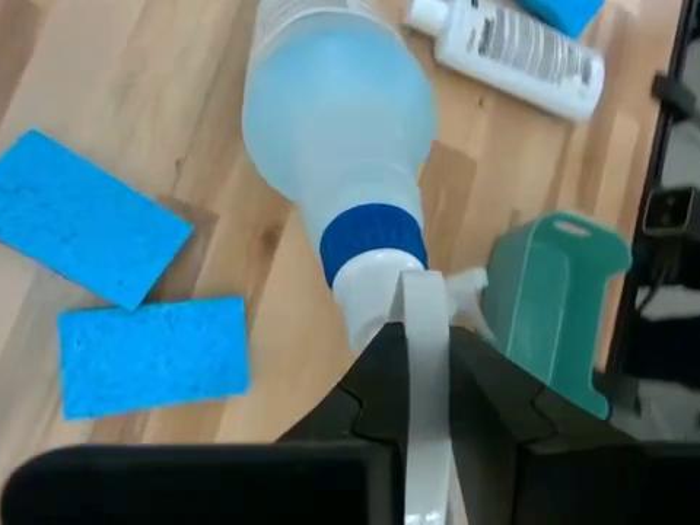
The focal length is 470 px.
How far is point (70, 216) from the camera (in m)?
0.266
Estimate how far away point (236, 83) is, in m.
0.325
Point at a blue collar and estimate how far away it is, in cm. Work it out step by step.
Position in the image: (368, 241)
Edge pixels: (319, 253), (419, 228)
Size in pixels = √((419 − 319)² + (253 − 228)²) = 103 px
Real size ≈ 3.2 cm
Depth = focal length × real size ÷ size in pixels = 470 × 3.2 ÷ 103 = 14.6 cm
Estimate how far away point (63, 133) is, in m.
0.285
